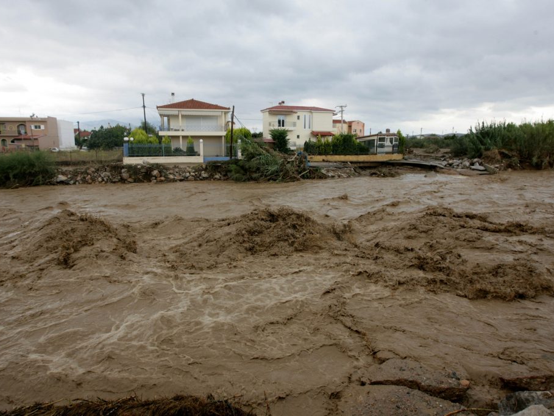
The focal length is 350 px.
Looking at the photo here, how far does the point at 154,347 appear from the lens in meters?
4.04

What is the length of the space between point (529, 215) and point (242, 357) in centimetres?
974

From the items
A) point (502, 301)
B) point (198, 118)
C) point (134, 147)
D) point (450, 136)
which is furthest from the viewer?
point (450, 136)

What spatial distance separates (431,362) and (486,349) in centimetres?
72

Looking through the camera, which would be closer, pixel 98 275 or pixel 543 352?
pixel 543 352

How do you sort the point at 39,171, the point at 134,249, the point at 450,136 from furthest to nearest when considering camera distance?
the point at 450,136
the point at 39,171
the point at 134,249

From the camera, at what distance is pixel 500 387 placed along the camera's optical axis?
10.5 feet

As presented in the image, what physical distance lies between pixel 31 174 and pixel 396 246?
21168 millimetres

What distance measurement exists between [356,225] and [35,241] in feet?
24.9

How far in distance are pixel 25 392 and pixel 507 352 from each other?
4843 mm

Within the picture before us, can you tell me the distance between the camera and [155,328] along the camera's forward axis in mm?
4462

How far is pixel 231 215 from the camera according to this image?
11.4 m

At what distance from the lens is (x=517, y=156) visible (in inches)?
991

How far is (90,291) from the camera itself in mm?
5585

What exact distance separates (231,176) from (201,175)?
2.22 m

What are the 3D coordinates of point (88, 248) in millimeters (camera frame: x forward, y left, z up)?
(7108, 3805, -815)

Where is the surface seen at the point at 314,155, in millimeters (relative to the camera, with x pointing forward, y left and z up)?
(32221, -3363, 4783)

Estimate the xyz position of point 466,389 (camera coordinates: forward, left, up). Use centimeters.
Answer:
(310, -165, -158)

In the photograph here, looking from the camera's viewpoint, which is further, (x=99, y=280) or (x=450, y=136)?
(x=450, y=136)

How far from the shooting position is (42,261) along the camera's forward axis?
6.70 meters

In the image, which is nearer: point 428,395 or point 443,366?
point 428,395

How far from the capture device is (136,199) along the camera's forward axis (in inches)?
609

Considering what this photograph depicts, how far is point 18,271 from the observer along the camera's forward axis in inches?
252
